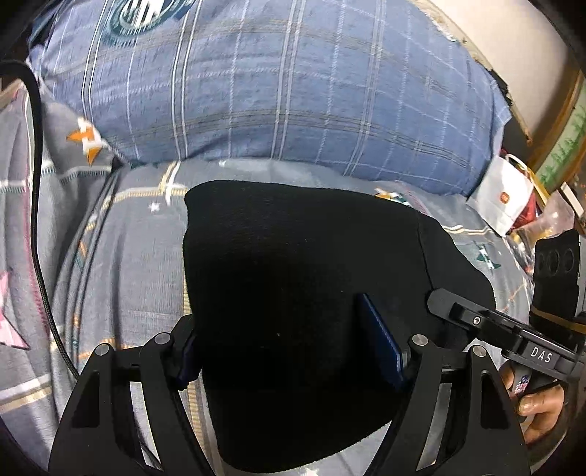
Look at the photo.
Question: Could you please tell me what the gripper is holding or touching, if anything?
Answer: The gripper appears to be touching or holding a piece of black fabric.

Question: Checking: how far is the grey patterned bedspread at (121, 256) from my camera right now? I need it in m. A rough figure will do.
Answer: 0.19

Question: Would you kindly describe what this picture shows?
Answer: A robotic gripper is at a bunched-up black cloth on a bed with a grey patterned cover, with a blue plaid pillow or folded bedding behind it and a hand at the right edge.

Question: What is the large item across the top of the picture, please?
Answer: A blue plaid pillow or folded bedding

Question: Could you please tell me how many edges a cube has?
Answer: Twelve edges

